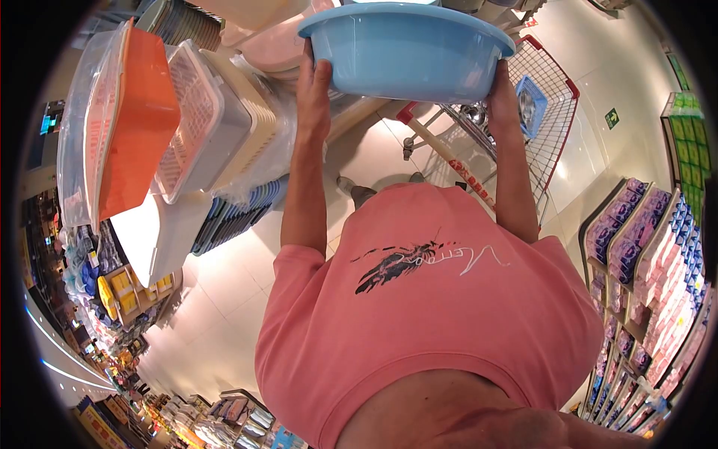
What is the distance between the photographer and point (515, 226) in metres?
0.344

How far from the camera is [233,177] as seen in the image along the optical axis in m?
0.653

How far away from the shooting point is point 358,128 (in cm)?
135.7

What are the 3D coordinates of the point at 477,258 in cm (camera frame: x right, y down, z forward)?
(13.1, 3.5, 25.5)

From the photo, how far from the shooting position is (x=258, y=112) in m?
0.490

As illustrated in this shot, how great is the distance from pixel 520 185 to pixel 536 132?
812 mm

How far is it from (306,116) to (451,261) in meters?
0.265

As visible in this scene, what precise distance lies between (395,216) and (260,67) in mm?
600

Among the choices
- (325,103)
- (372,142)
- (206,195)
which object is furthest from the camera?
(372,142)

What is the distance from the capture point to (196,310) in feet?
6.575

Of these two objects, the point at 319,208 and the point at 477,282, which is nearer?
the point at 477,282

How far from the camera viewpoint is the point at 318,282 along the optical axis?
305mm

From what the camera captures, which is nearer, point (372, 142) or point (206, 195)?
point (206, 195)

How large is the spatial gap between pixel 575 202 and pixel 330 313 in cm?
203.6

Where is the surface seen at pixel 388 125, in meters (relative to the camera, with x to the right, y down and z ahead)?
(0.121, -0.664, 1.359)

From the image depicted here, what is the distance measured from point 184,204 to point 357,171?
1.099 m

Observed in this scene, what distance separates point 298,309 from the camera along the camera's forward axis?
259 millimetres

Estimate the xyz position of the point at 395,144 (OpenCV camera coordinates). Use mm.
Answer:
(163, -542, 1389)

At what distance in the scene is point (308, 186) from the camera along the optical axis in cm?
33.8

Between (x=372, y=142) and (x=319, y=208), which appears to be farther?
(x=372, y=142)

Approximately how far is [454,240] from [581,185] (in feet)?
6.280

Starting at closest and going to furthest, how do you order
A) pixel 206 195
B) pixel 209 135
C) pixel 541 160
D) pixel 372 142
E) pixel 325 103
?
1. pixel 325 103
2. pixel 209 135
3. pixel 206 195
4. pixel 541 160
5. pixel 372 142

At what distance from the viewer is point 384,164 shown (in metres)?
1.422
